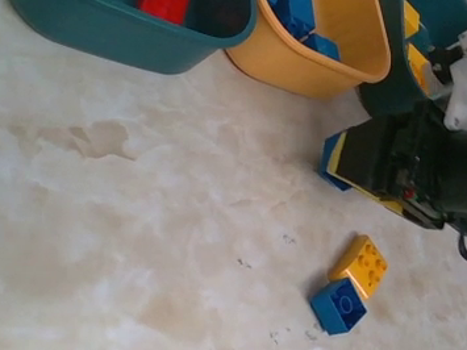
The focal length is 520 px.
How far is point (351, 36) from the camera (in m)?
0.500
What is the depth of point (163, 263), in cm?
32.8
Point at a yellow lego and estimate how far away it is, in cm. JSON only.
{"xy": [361, 262], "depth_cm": 42.1}
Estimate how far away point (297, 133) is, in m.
0.458
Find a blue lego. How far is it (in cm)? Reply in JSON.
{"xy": [338, 307], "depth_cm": 38.6}
